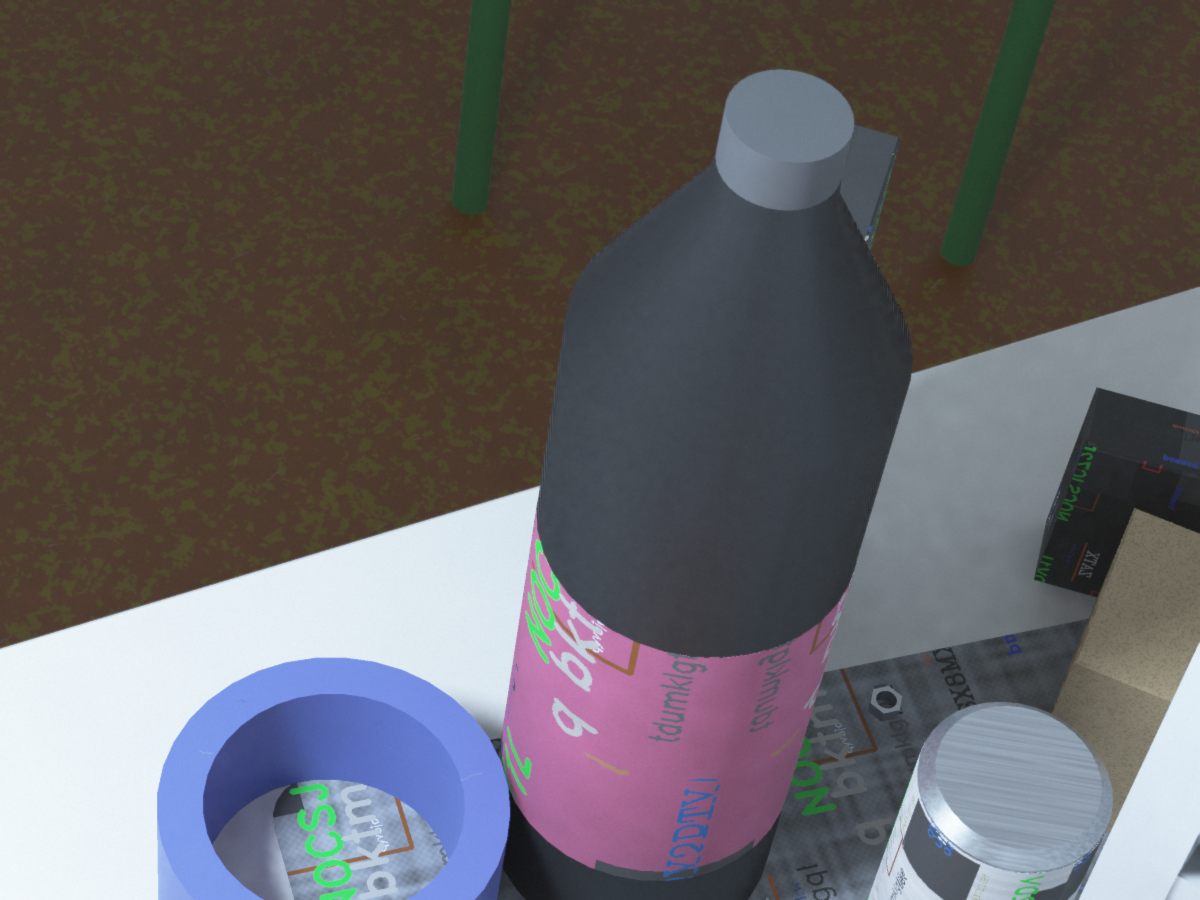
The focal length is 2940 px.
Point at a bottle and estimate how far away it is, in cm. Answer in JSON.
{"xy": [700, 515], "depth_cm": 72.2}
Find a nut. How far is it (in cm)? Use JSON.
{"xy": [887, 696], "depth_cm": 95.4}
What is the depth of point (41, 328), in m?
2.12
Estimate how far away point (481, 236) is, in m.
2.23
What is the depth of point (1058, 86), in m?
2.40
